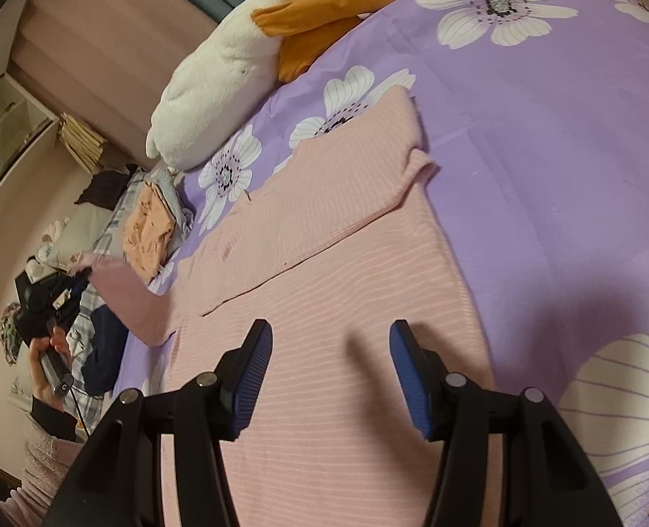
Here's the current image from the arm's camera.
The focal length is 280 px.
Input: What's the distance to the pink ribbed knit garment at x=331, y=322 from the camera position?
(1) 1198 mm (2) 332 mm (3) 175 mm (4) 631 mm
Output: (3)
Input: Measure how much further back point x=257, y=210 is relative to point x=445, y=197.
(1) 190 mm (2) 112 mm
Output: (1)
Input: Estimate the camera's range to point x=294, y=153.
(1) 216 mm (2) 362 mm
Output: (2)
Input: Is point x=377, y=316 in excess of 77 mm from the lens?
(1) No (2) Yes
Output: (2)
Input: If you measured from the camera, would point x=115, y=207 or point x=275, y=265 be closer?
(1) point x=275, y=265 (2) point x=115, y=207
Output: (1)
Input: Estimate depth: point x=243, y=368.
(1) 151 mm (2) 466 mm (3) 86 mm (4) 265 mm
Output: (3)
